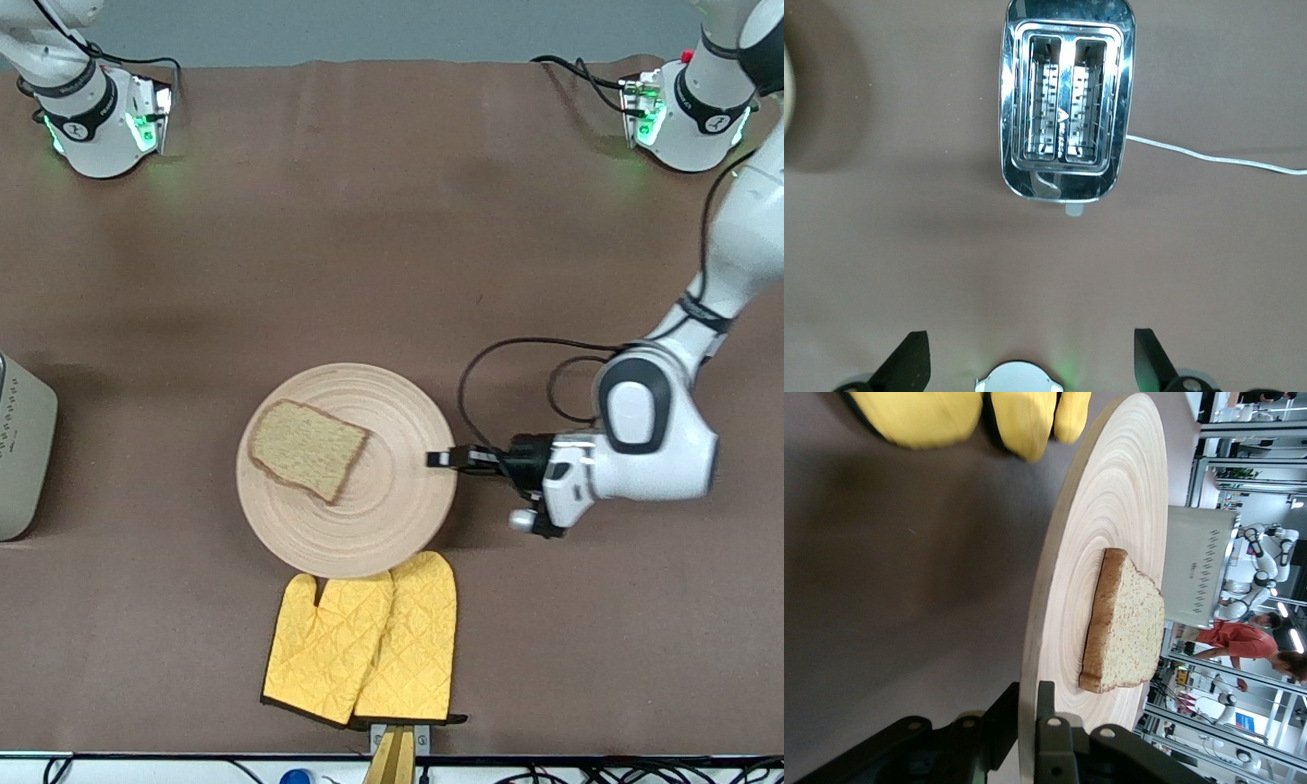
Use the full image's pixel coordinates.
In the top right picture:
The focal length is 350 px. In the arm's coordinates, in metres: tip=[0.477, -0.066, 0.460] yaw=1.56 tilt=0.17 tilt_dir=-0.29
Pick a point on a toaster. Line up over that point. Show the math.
Toaster: at (1065, 96)
Going straight down, the gripper lands at: (1054, 193)
Offset right in the picture ≈ 0.014 m
Offset up in the picture ≈ 0.115 m
Picture right, in the arm's axes = (cos(yaw), sin(yaw)) = (cos(1.56), sin(1.56)) = (0.011, 1.000)
Picture up, in the arm's axes = (-sin(yaw), cos(yaw)) = (-1.000, 0.011)
Move = offset right × picture right + offset up × picture up = 0.014 × (0.011, 1.000) + 0.115 × (-1.000, 0.011) = (-0.115, 0.015) m
Target = tip + move = (0.477, -0.066) + (-0.115, 0.015) = (0.362, -0.051) m
Distance to move = √((-0.115)² + 0.015²) = 0.116 m
Already lined up (within 0.02 m)? 0.116 ≥ 0.02, so no
